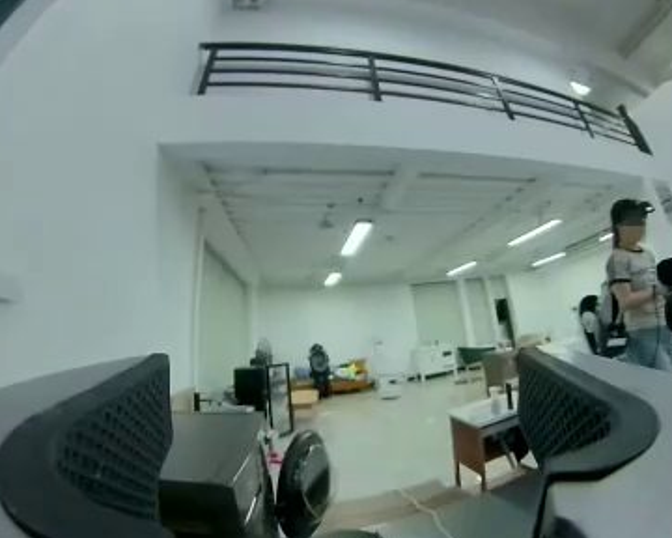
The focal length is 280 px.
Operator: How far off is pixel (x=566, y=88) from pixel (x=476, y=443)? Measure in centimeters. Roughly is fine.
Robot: 498
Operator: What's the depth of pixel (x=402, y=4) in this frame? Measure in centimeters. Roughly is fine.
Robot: 252
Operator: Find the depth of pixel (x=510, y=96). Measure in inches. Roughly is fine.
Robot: 98
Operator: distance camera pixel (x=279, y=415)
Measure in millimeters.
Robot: 3823
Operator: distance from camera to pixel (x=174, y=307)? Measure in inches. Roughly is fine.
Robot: 83
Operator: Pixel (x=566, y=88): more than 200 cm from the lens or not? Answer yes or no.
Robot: yes
